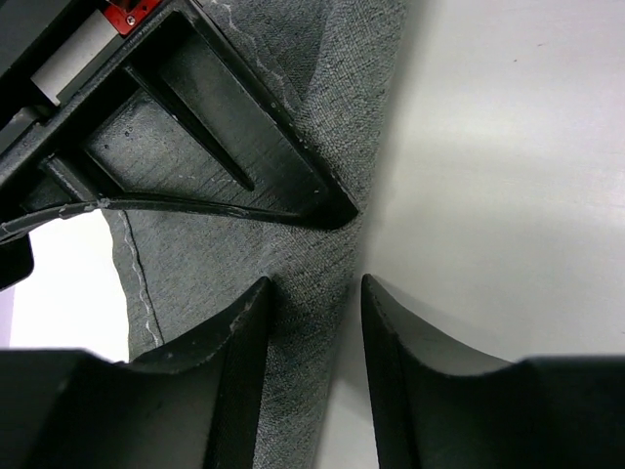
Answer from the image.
**Which object, the surface at (110, 384) or the surface at (93, 70), has more distance to the camera?**
The surface at (93, 70).

**What's the depth to the surface at (387, 99), in cm? Roughly is fine. Don't use digits.**
Fifteen centimetres.

**If I'm looking through this camera, how far away is the surface at (163, 123), in cm? Roughly is fine. Don't use digits.**
Eleven centimetres.

**How far does the surface at (216, 135) lie from the point of view of this shot, in cm? Roughly is fine. Don't use digits.**
Twelve centimetres.

